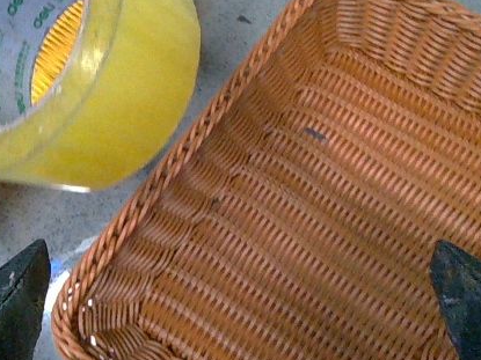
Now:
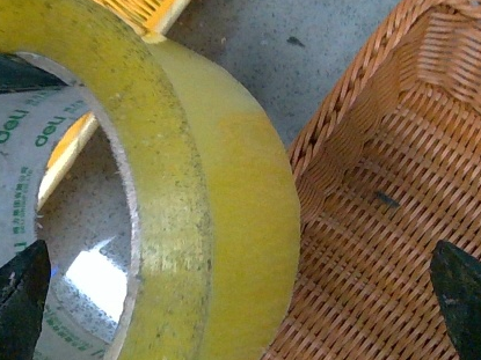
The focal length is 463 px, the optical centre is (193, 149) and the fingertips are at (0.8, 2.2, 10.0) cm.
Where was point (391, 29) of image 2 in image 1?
out of view
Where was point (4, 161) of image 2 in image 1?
[11, 30]
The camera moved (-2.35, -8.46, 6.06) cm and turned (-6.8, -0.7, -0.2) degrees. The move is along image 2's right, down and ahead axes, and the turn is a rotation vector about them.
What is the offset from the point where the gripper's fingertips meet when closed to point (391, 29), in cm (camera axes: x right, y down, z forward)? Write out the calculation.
Same point in image 1: out of view, so can't triangulate
Estimated depth ≈ 25.9 cm
Right of the camera ≈ 11.2 cm
Down from the camera ≈ -6.8 cm
Offset = (right, down, depth) - fingertips = (11.2, -6.8, 25.9) - (0.8, 2.2, 10.0) = (10.4, -9.0, 15.9) cm
Would the fingertips close on that exact spot? no
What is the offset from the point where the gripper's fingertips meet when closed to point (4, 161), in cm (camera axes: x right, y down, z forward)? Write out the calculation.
Same point in image 1: (11, 30)
Lens distortion: small
Without the rotation = (11, 30) rotated by (6.8, 0.7, 0.2) degrees = (11, -31)
Parallax in y = -31 - 161 = -192 px
Pixels from centre = -31 - 149 = -180 px
Depth = (focal length * move down - pixels from centre * move ahead) / parallax = (463 * (-8.46) - (-180) * 6.06) / (-192) = (-3916.98 - (-1090.8)) / (-192) = -2826.18 / (-192) = 14.7 cm
Right of the camera = (x - centre x) * depth / focal length = (4 - 193) * 14.7 / 463 = -6.0 cm
Down from the camera = (y - centre y) * depth / focal length = (161 - 149) * 14.7 / 463 = 0.4 cm
Offset = (right, down, depth) - fingertips = (-6.0, 0.4, 14.7) - (0.8, 2.2, 10.0) = (-6.8, -1.8, 4.7) cm
Would the fingertips close on that exact spot? no
